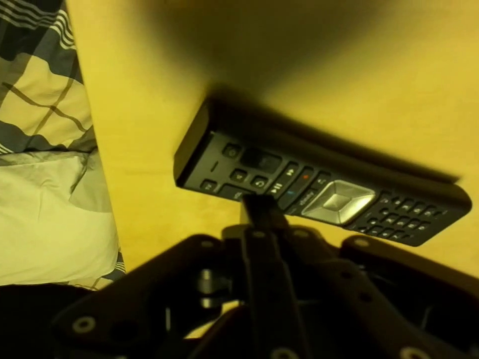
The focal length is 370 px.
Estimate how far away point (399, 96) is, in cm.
19.6
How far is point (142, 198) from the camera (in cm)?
24.5
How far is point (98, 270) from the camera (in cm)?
95.5
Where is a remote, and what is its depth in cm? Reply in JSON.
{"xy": [338, 185], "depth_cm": 20.8}
